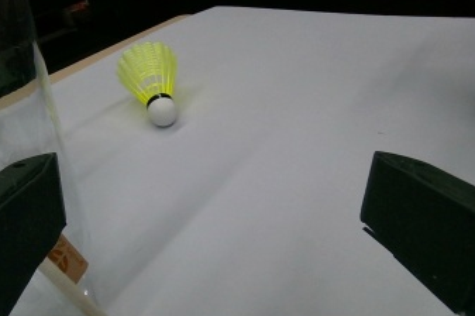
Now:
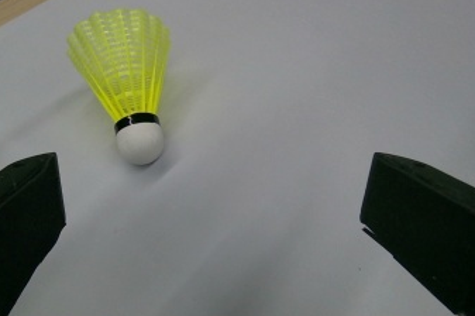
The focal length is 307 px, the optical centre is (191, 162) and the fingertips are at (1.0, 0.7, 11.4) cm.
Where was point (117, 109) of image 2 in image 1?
[148, 94]
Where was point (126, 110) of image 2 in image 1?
[153, 93]
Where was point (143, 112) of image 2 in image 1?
[163, 93]
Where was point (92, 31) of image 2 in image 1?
[133, 54]
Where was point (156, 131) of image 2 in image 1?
[171, 103]
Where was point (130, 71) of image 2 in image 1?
[155, 73]
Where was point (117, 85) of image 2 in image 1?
[148, 80]
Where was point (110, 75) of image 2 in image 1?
[143, 76]
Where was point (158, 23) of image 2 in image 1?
[169, 50]
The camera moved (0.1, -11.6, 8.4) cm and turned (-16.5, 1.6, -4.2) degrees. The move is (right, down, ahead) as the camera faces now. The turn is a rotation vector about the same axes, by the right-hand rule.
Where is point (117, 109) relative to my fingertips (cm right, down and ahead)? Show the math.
Match in image 1: (148, 94)
Lens distortion: small
With the camera's turn undone = (148, 94) rotated by (16.5, -1.6, 4.2) degrees = (143, -12)
Shift in y = -12 - 109 = -121 px
Pixels from centre = -12 - 162 = -174 px
Depth = (focal length × move down - pixels from centre × move ahead) / shift = (307 × (-11.6) - (-174) × 8.4) / (-121) = (-3561.2 - (-1461.6)) / (-121) = -2099.6 / (-121) = 17.4 cm
Right of the camera = (x - centre x) × depth / focal length = (117 - 191) × 17.4 / 307 = -4.2 cm
Down from the camera = (y - centre y) × depth / focal length = (109 - 162) × 17.4 / 307 = -3.0 cm
From the fingertips = (right, down, depth) - fingertips = (-4.2, -3.0, 17.4) - (1.0, 0.7, 11.4) = (-5.2, -3.7, 6.0) cm
Would the fingertips close on that exact spot? no
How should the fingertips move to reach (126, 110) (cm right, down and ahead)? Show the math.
Match in image 1: (153, 93)
Lens distortion: small
With the camera's turn undone = (153, 93) rotated by (16.5, -1.6, 4.2) degrees = (148, -13)
Shift in y = -13 - 110 = -123 px
Pixels from centre = -13 - 162 = -175 px
Depth = (focal length × move down - pixels from centre × move ahead) / shift = (307 × (-11.6) - (-175) × 8.4) / (-123) = (-3561.2 - (-1470)) / (-123) = -2091.2 / (-123) = 17.0 cm
Right of the camera = (x - centre x) × depth / focal length = (126 - 191) × 17.0 / 307 = -3.6 cm
Down from the camera = (y - centre y) × depth / focal length = (110 - 162) × 17.0 / 307 = -2.9 cm
From the fingertips = (right, down, depth) - fingertips = (-3.6, -2.9, 17.0) - (1.0, 0.7, 11.4) = (-4.6, -3.6, 5.6) cm
Would the fingertips close on that exact spot? no
